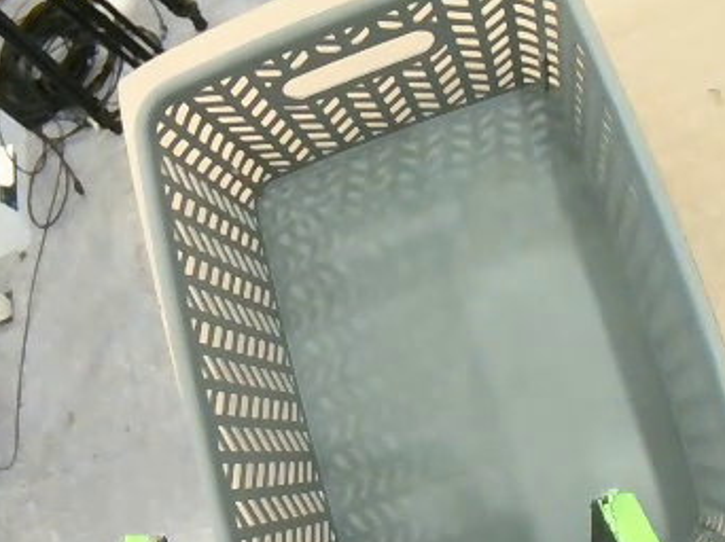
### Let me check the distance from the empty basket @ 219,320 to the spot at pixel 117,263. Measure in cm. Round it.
127 cm.

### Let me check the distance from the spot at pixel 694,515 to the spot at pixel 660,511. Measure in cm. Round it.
2 cm.

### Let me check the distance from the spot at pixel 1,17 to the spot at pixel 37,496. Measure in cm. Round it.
98 cm.

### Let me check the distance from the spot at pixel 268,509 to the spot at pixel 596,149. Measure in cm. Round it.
25 cm.

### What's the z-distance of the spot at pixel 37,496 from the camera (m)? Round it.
1.51 m.

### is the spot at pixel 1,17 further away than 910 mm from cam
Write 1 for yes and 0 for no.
1

